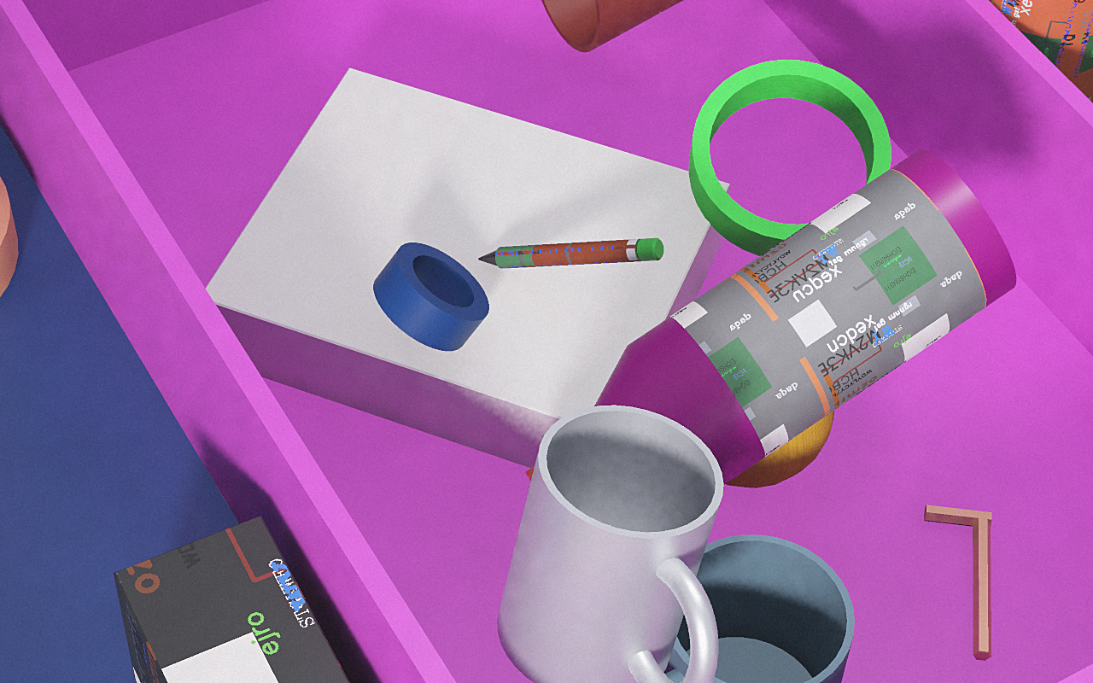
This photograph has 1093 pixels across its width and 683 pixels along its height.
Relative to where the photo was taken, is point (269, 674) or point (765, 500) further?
point (765, 500)

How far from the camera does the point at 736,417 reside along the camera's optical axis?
90.1cm

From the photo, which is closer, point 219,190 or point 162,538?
point 162,538

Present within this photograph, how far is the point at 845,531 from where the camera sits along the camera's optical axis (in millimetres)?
1009

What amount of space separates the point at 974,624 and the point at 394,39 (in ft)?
1.453

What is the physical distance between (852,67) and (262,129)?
302 mm

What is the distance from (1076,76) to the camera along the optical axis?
1079mm

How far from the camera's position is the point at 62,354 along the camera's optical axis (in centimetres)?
106.2

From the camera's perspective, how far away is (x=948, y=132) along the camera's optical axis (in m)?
1.115

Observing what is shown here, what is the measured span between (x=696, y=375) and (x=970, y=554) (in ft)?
0.598

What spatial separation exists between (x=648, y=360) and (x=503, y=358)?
116mm

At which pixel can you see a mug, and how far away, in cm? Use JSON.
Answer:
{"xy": [605, 575], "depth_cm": 80.5}

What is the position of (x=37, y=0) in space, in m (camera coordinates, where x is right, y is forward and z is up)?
(-0.252, 1.132, 0.169)

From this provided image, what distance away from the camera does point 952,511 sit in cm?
100.9

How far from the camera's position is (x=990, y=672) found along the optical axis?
3.168 feet

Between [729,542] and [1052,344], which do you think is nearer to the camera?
[729,542]

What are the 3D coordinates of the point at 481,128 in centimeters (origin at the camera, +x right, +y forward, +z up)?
(-3.1, 109.8, 10.2)

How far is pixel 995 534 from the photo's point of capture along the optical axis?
1011 millimetres
